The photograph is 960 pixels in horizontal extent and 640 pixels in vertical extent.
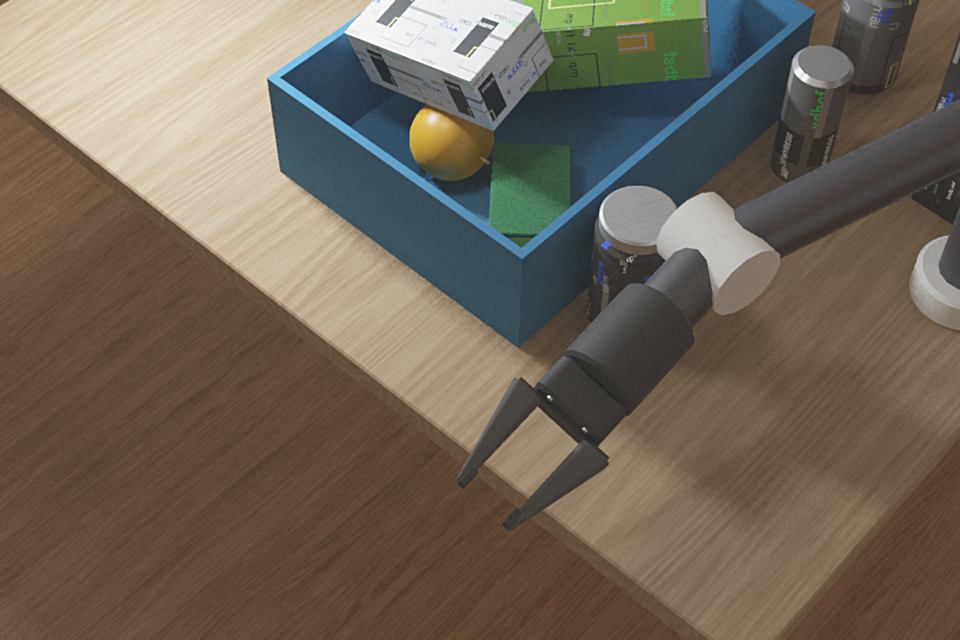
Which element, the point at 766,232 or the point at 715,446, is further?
the point at 715,446

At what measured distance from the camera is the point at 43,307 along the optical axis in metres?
2.323

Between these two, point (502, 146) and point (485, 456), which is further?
point (502, 146)

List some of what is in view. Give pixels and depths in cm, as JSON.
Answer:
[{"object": "box", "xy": [622, 41], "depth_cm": 139.7}]

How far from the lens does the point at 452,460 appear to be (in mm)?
2163

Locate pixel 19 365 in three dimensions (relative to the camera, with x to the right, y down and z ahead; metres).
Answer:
(-0.674, 0.067, 2.257)

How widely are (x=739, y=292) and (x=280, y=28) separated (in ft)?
2.037

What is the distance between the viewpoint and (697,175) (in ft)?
4.623

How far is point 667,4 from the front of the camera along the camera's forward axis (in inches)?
55.03

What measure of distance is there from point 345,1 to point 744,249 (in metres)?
0.617

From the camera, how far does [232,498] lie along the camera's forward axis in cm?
212.3

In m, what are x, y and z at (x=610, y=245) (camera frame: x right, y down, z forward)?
(0.105, -0.060, 1.236)

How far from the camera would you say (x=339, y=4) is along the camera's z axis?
1584 mm

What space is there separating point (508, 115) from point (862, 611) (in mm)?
923

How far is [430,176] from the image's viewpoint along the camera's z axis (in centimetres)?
143.6

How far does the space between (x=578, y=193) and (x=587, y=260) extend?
0.387 feet

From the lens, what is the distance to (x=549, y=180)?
1388 mm

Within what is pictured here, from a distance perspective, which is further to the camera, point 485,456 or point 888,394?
point 888,394
